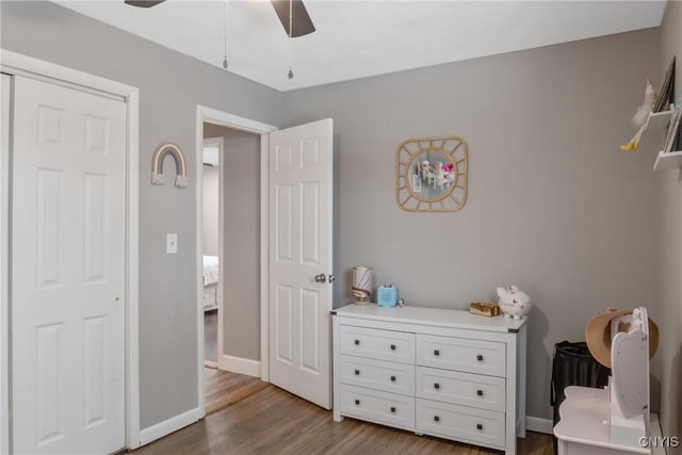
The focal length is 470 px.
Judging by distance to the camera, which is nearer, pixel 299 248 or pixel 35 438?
pixel 35 438

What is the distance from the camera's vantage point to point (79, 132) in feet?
8.30

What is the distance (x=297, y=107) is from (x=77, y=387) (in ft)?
8.54

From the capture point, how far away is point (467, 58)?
3221mm

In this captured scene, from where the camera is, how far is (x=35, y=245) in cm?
236

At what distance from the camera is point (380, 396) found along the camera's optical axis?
311 cm

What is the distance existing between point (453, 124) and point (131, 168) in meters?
2.13

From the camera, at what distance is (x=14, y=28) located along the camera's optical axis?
2238 mm

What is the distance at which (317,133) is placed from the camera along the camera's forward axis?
136 inches

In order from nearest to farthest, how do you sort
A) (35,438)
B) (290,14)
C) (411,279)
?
(290,14) → (35,438) → (411,279)

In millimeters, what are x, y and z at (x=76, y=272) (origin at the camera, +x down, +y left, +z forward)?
(242, 1430, 2537)

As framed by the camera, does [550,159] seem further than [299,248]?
No

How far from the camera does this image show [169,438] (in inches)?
116

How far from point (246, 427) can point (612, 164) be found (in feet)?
9.35

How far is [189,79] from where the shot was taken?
10.4 feet

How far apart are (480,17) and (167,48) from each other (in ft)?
6.31

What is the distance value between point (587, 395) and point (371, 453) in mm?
1289

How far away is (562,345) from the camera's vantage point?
2803mm

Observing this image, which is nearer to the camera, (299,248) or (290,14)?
(290,14)

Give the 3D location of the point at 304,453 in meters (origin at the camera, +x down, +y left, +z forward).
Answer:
(1.34, 0.22, 2.78)

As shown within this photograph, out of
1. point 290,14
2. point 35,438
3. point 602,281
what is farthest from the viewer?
point 602,281

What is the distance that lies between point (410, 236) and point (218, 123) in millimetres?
1631

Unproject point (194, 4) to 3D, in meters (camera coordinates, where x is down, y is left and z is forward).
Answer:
(-1.15, 0.76, 2.44)
